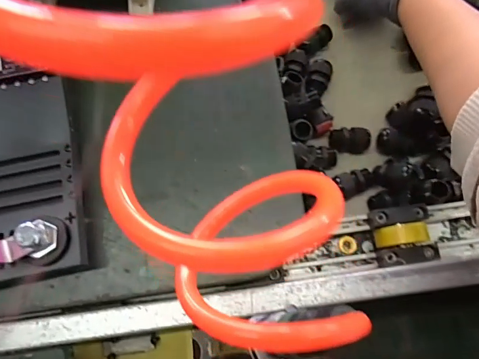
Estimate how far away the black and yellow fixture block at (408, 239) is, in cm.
35.7
